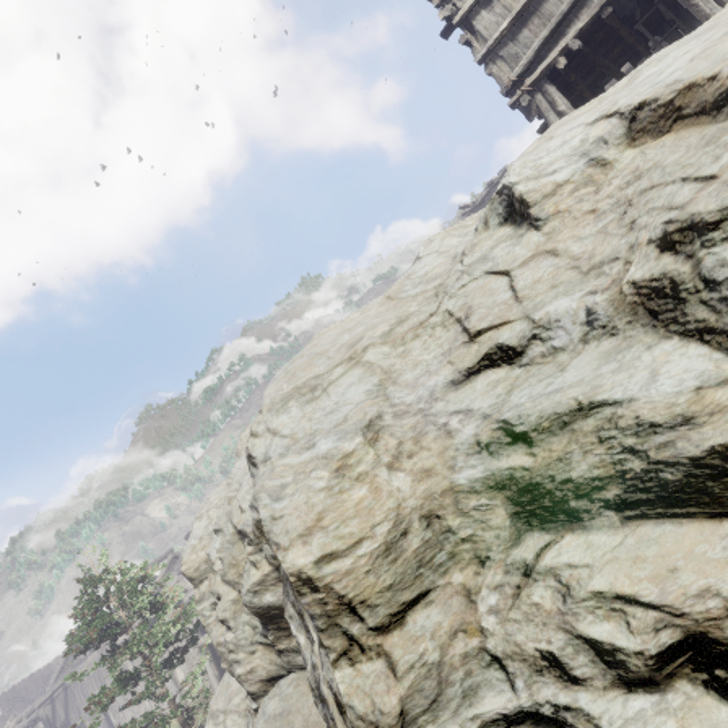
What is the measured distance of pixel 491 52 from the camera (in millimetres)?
11096

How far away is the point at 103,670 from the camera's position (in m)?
35.4

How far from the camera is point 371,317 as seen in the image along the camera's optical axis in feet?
17.2

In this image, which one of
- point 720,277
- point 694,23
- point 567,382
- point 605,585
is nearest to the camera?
point 720,277

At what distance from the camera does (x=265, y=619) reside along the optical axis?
8.30m

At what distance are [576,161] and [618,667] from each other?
11.1 feet

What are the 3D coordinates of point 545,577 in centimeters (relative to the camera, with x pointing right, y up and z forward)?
(104, -123, 304)

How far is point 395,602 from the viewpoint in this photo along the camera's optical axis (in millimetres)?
3357

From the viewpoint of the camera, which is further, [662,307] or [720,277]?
[662,307]

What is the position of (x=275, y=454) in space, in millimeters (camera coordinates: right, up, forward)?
(-722, -729, 4272)

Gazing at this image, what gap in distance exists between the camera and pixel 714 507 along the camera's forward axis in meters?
2.66

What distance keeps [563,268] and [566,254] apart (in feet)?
0.48

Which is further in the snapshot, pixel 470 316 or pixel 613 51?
pixel 613 51

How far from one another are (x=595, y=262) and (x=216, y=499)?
10025 millimetres

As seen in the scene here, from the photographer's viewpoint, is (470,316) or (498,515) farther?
(470,316)

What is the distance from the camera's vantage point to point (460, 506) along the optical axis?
3451 millimetres

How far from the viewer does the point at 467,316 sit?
402 cm

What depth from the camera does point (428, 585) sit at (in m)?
3.42

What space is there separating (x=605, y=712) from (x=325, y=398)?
2748 millimetres

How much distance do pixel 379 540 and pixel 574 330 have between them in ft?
5.96

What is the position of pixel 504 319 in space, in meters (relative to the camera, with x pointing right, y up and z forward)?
(0.98, 0.32, 3.62)

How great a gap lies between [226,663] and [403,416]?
844 cm

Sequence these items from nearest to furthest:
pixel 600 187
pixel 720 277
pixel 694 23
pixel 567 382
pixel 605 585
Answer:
1. pixel 720 277
2. pixel 605 585
3. pixel 567 382
4. pixel 600 187
5. pixel 694 23
